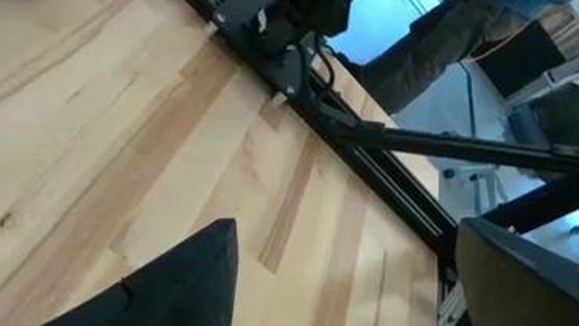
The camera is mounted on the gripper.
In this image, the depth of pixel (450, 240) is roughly 26.2in.
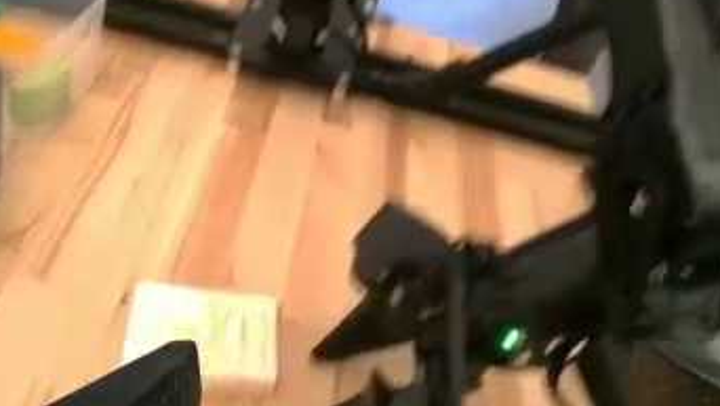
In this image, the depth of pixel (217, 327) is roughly 17.4in.
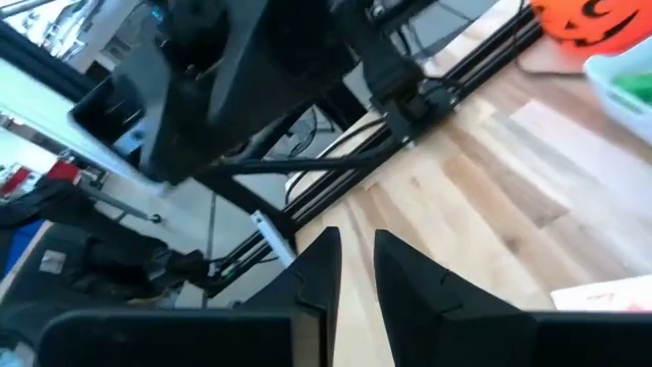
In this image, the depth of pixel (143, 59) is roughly 5.4in.
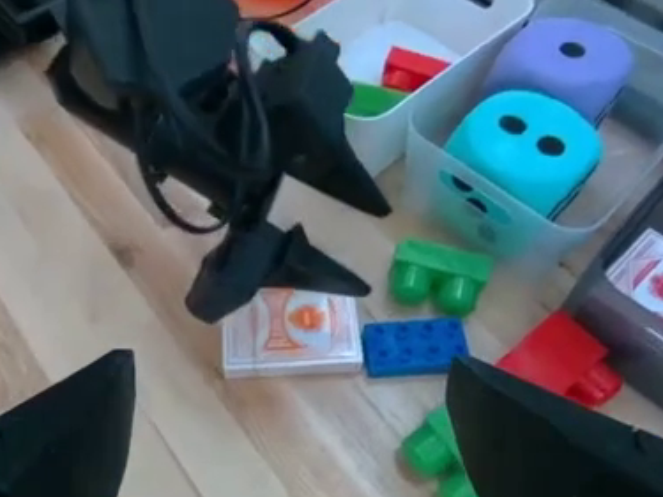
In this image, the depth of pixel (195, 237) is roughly 17.3in.
